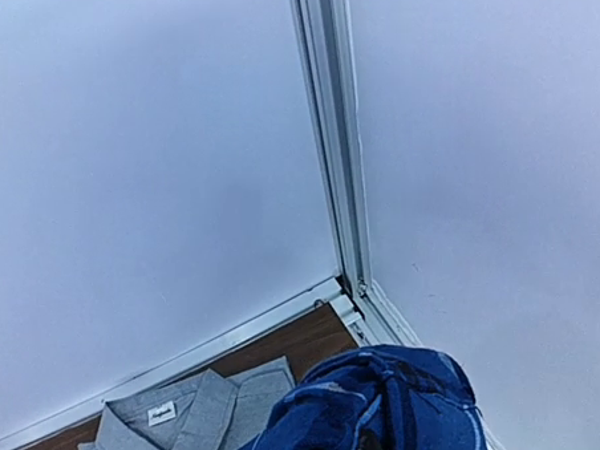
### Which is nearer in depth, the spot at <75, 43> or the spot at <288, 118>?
The spot at <75, 43>.

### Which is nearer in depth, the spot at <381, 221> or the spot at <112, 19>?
The spot at <112, 19>.

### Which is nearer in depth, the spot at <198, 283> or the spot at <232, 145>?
The spot at <232, 145>.

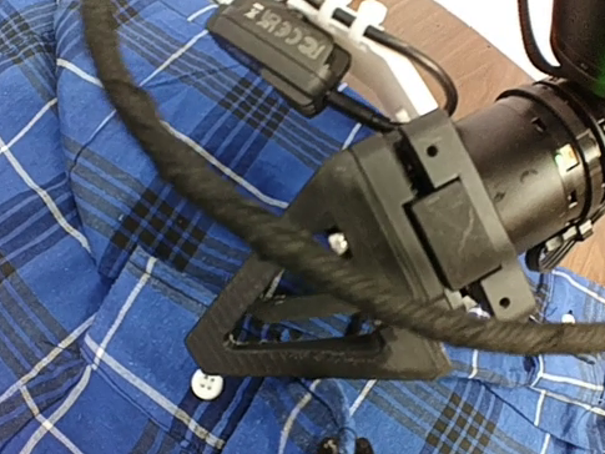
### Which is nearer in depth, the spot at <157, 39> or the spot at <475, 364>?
The spot at <475, 364>.

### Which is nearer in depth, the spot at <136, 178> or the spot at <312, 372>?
The spot at <312, 372>.

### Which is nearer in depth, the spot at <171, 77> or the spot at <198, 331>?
The spot at <198, 331>.

